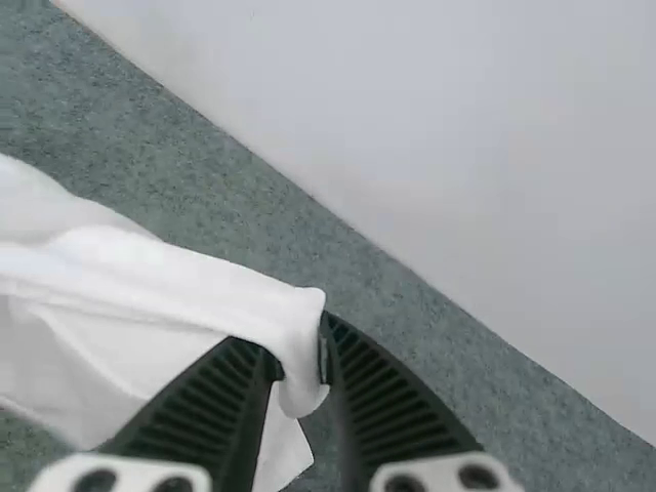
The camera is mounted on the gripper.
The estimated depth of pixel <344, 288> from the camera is 0.474 metres.
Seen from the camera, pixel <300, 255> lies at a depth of 0.469 metres.
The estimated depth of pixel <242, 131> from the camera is 0.494 metres.
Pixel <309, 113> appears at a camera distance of 0.447 metres.
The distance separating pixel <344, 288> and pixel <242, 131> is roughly 0.200 metres.
